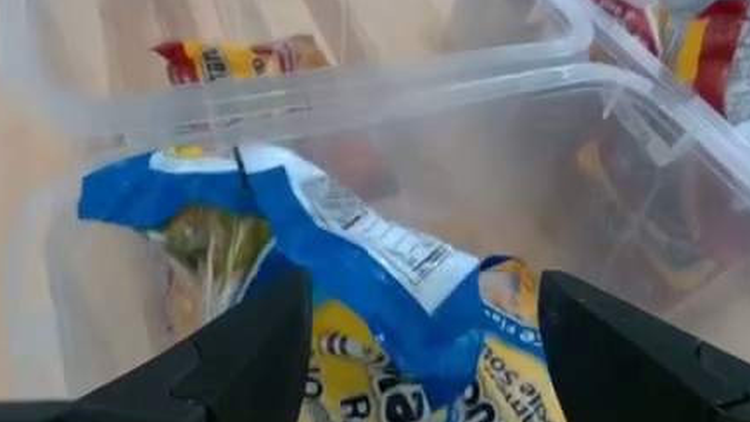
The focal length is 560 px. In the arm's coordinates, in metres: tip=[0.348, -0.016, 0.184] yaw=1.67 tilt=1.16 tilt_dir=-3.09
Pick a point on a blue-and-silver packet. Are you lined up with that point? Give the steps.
Blue-and-silver packet: at (368, 282)
Where the gripper would land if it went straight down: (405, 358)
Error right in the image ≈ -0.010 m
Error up in the image ≈ 0.015 m
Image right, in the arm's axes = (cos(yaw), sin(yaw)) = (cos(1.67), sin(1.67)) = (-0.099, 0.995)
Image up, in the arm's axes = (-sin(yaw), cos(yaw)) = (-0.995, -0.099)
Move = error right * image right + error up * image up = -0.010 * (-0.099, 0.995) + 0.015 * (-0.995, -0.099) = (-0.014, -0.011) m
Goal = tip + move = (0.348, -0.016) + (-0.014, -0.011) = (0.334, -0.027) m
Distance to move = sqrt((-0.014)^2 + (-0.011)^2) = 0.018 m
Lined up (within 0.02 m)? 0.018 < 0.02, so yes
